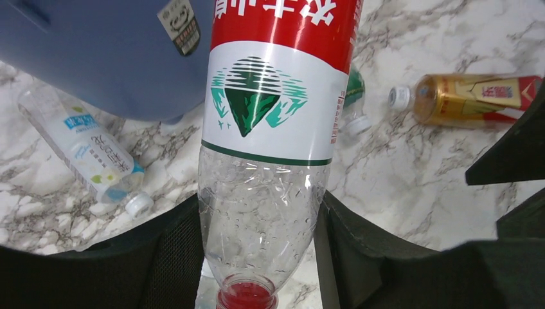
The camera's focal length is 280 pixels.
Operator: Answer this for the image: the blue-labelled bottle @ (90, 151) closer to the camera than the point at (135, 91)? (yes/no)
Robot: no
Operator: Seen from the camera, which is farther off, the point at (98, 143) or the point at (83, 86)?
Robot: the point at (98, 143)
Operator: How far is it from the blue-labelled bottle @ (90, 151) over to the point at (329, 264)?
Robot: 33 centimeters
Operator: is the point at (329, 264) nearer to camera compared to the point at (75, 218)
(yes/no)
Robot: yes
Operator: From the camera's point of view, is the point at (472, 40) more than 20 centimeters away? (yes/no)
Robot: yes
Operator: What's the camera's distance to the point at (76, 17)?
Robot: 17 centimeters
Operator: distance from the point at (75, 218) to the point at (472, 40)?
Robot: 64 centimeters
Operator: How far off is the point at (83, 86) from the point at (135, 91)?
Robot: 4 centimeters
